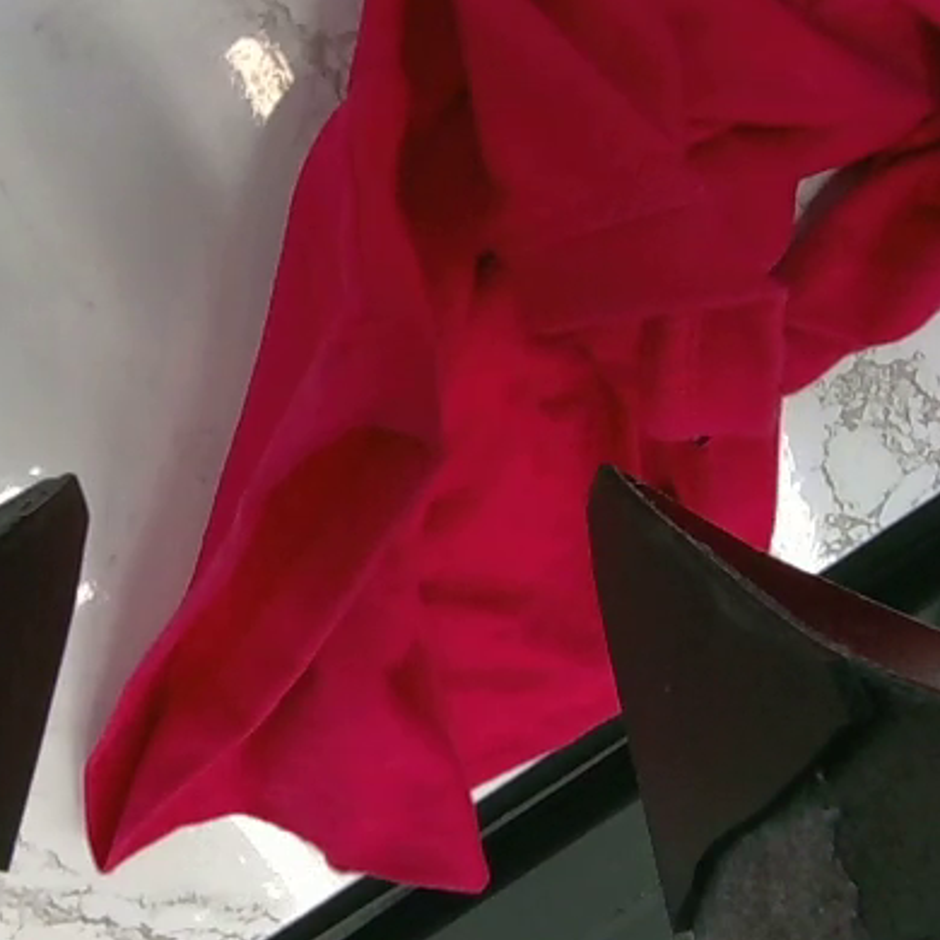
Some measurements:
Project the fingertip-to-red cloth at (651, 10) vector onto the approach axis: how long is it? Roughly is fine.
7 cm.
how far left-right is the red cloth relative to the hand
Roughly is fine.
Right 5 cm.
